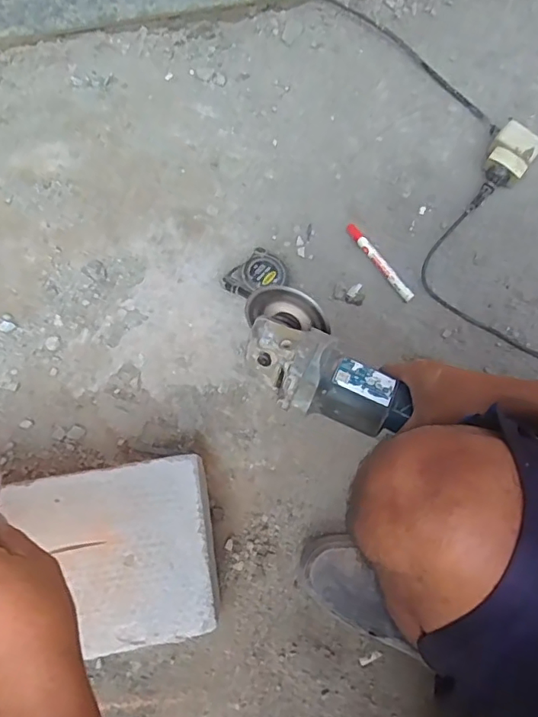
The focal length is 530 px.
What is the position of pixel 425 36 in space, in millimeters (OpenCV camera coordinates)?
(253, -517, 826)

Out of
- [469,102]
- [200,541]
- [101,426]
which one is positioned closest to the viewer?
[200,541]

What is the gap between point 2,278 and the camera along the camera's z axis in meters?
0.775

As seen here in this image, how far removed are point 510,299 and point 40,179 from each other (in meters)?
0.729

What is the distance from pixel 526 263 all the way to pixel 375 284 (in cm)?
24.0

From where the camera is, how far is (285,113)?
0.851m

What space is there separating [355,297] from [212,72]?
1.488 feet

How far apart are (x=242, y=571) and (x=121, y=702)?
19.5cm

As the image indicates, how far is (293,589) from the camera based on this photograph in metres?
0.679

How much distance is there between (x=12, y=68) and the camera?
2.917ft

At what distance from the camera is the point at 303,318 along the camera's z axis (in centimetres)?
54.1

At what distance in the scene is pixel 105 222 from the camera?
81.1cm

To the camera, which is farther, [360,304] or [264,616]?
[360,304]

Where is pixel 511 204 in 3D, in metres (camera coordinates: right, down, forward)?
(0.375, -0.238, 0.783)

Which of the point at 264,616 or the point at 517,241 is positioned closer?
the point at 264,616

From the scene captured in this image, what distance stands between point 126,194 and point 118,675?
2.128 ft

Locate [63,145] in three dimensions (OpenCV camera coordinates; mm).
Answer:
(-309, -324, 829)

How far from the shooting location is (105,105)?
33.58 inches

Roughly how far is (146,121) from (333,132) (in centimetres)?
29.6

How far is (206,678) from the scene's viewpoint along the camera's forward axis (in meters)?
0.646

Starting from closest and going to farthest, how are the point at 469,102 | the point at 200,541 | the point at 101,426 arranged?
the point at 200,541 → the point at 101,426 → the point at 469,102

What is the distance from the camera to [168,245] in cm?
79.0

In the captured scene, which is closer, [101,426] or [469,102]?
[101,426]
